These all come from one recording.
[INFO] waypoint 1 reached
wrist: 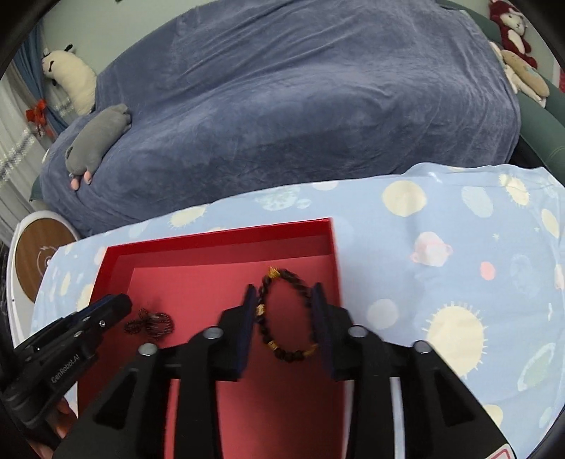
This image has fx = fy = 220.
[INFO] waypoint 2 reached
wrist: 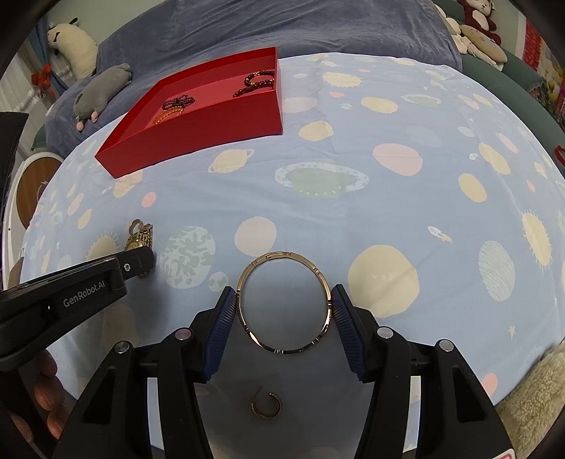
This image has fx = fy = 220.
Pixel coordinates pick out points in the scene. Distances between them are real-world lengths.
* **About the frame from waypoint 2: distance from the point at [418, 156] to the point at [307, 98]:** 15.9 cm
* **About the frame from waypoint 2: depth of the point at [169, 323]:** 12.8 cm
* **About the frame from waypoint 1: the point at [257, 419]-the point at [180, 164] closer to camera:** the point at [257, 419]
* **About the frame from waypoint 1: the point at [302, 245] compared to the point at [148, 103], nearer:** the point at [302, 245]
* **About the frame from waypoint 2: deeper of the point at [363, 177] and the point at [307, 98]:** the point at [307, 98]
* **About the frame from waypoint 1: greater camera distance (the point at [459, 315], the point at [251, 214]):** the point at [251, 214]
